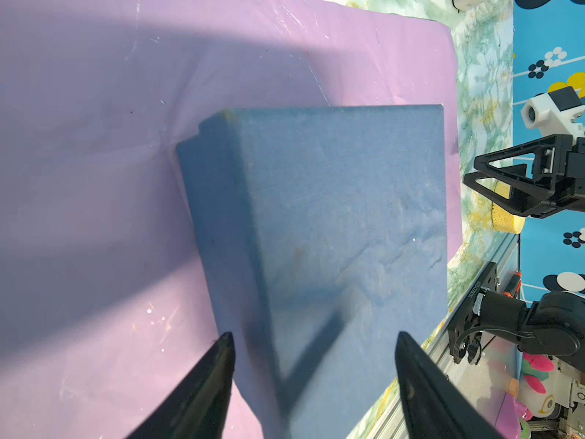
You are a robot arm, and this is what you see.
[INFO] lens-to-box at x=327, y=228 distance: 9.4 centimeters.
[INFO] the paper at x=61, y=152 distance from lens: 10.5 centimeters.
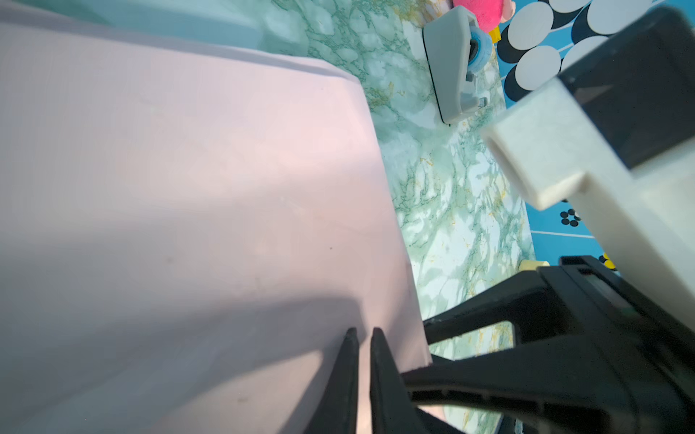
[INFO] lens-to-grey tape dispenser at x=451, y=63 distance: 28.7 centimeters.
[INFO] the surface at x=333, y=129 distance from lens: 10.3 centimeters.
